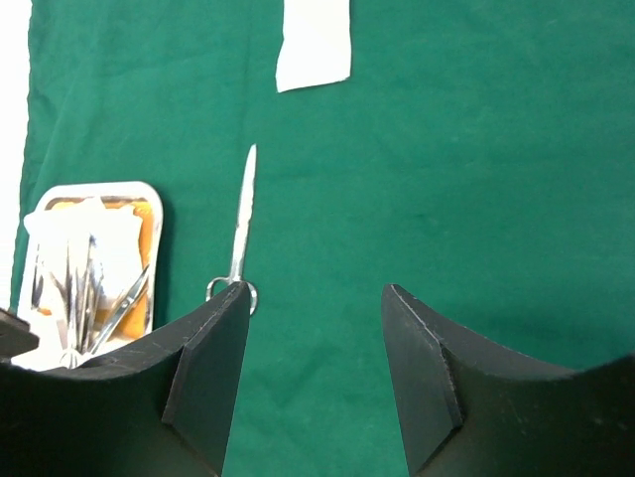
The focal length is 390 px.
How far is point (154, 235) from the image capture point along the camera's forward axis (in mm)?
337

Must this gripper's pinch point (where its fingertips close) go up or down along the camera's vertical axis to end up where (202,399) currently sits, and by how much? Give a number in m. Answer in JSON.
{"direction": "down", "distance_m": 0.021}

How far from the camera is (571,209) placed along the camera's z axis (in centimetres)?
21.9

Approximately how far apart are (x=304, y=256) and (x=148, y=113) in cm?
21.6

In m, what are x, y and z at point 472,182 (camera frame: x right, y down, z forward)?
(0.098, -0.034, 0.242)

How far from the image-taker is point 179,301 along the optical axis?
33.3 cm

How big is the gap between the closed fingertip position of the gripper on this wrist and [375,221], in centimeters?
12.9

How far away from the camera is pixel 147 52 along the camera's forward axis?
1.239 feet

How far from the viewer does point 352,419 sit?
0.854ft

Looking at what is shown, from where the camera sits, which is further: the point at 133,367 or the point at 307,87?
the point at 307,87

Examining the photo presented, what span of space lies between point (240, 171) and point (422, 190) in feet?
0.483

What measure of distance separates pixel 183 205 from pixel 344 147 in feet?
0.504

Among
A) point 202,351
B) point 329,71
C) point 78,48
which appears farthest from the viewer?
point 78,48

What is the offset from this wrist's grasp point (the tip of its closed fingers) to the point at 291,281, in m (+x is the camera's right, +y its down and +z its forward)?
(-0.015, 0.014, 0.140)

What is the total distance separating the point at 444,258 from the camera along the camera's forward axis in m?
0.246

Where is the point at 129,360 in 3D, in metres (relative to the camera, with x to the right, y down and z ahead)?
(-0.036, 0.024, 0.076)

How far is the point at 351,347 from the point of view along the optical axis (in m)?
0.265

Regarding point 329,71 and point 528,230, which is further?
point 329,71

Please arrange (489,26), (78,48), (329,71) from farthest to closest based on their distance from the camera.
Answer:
(78,48)
(329,71)
(489,26)

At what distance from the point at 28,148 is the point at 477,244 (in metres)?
0.483

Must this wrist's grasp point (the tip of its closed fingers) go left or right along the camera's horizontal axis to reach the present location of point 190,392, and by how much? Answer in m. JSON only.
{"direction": "left", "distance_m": 0.025}

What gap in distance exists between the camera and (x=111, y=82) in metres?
0.394

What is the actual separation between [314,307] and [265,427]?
9.7 centimetres

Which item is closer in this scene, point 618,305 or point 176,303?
point 618,305

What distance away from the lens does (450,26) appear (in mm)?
257

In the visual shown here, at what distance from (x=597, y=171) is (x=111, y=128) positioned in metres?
0.407

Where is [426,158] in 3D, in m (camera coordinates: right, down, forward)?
(0.073, -0.052, 0.256)
